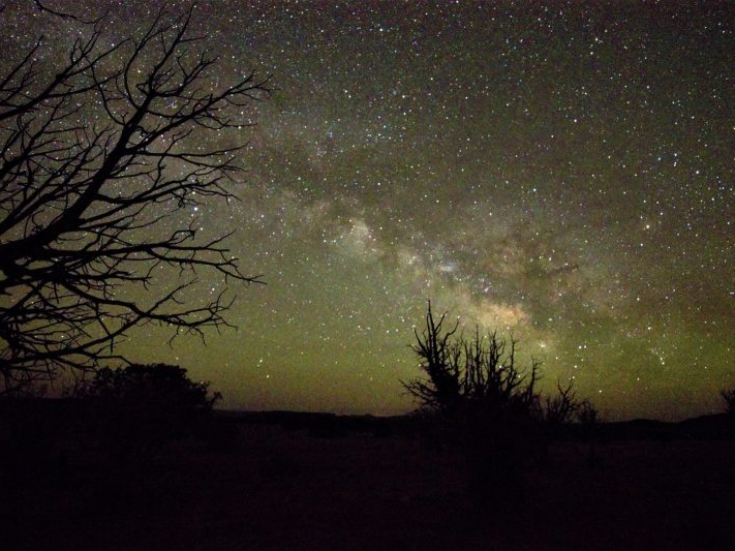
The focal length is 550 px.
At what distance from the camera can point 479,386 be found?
10476 millimetres

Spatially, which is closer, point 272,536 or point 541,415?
point 272,536

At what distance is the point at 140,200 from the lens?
3496 mm

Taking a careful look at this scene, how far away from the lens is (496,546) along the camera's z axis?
716 centimetres

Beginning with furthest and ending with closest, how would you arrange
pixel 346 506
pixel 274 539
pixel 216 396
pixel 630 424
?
pixel 630 424
pixel 216 396
pixel 346 506
pixel 274 539

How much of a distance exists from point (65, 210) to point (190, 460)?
16.6 meters

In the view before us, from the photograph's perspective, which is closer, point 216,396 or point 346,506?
point 346,506

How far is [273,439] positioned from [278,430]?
35.1ft

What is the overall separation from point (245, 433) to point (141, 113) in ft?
105

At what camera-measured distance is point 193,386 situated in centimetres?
2969

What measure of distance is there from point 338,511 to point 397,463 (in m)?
8.23

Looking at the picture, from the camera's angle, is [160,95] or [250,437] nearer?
[160,95]

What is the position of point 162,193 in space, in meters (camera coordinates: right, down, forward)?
(-1.31, -0.52, 3.58)

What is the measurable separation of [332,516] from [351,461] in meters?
9.38

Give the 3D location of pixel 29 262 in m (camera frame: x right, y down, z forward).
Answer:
(-2.05, -0.08, 3.41)

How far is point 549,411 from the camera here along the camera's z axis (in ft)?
47.6

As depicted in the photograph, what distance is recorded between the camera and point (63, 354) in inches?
120

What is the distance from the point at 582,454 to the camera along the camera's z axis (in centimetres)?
1982

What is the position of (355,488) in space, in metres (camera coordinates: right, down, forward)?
(-0.27, 4.73, 12.22)

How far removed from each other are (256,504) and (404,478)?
471 centimetres

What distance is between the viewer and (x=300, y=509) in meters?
9.90

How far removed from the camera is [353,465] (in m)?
17.1

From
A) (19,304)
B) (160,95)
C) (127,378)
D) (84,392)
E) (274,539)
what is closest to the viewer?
(19,304)
